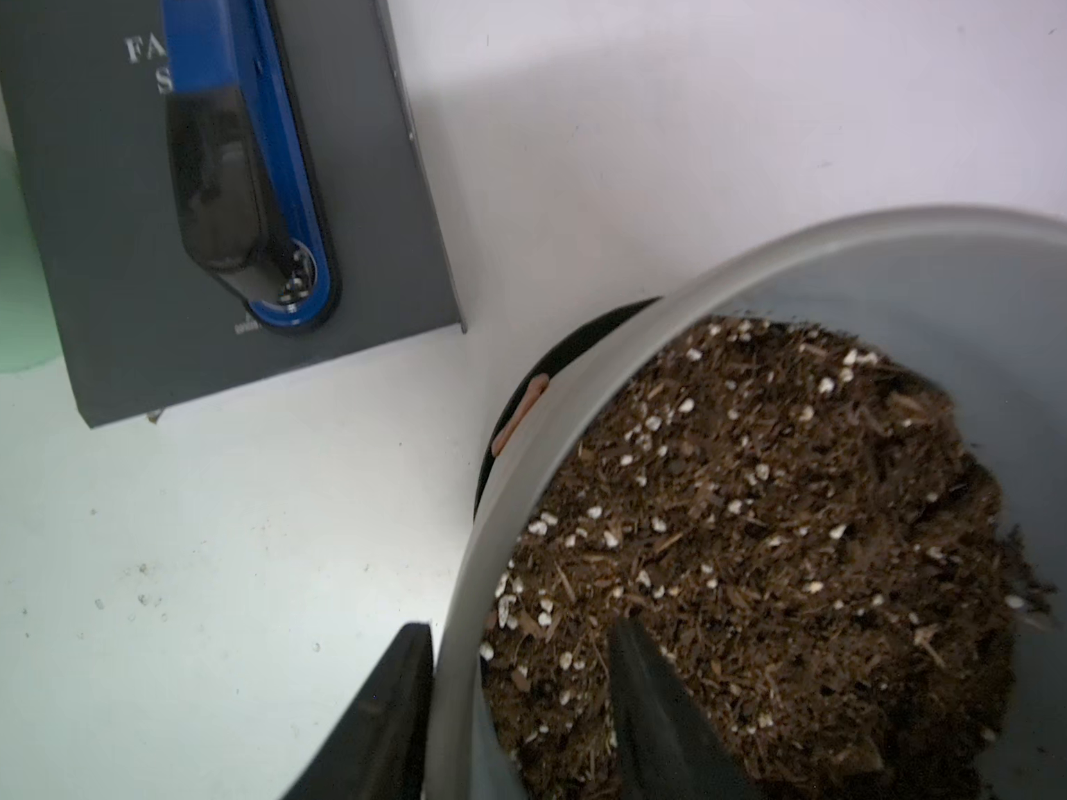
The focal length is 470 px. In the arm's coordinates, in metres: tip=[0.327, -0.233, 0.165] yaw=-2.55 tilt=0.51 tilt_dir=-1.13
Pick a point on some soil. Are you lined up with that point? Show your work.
Soil: pixel (771, 507)
Spot straight below the gripper: (500, 489)
Error right in the image ≈ 0.082 m
Error up in the image ≈ 0.014 m (measured in the arm's xy plane; from this camera angle, the point appears below the landing spot)
Image right, in the arm's axes = (cos(yaw), sin(yaw)) = (cos(-2.55), sin(-2.55)) = (-0.830, -0.558)
Image up, in the arm's axes = (-sin(yaw), cos(yaw)) = (0.558, -0.830)
Move = error right × image right + error up × image up = 0.082 × (-0.830, -0.558) + 0.014 × (0.558, -0.830) = (-0.060, -0.057) m
Target = tip + move = (0.327, -0.233) + (-0.060, -0.057) = (0.267, -0.290) m
Length of the move = √((-0.060)² + (-0.057)²) = 0.083 m
Lined up (within 0.02 m)? 0.083 ≥ 0.02, so no
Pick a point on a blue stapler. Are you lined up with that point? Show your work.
Blue stapler: pixel (253, 235)
Spot straight below the gripper: (500, 489)
Error right in the image ≈ -0.085 m
Error up in the image ≈ 0.097 m
Image right, in the arm's axes = (cos(yaw), sin(yaw)) = (cos(-2.55), sin(-2.55)) = (-0.830, -0.558)
Image up, in the arm's axes = (-sin(yaw), cos(yaw)) = (0.558, -0.830)
Move = error right × image right + error up × image up = -0.085 × (-0.830, -0.558) + 0.097 × (0.558, -0.830) = (0.125, -0.033) m
Target = tip + move = (0.327, -0.233) + (0.125, -0.033) = (0.452, -0.266) m
Length of the move = √(0.125² + (-0.033)²) = 0.129 m
Lined up (within 0.02 m)? 0.129 ≥ 0.02, so no
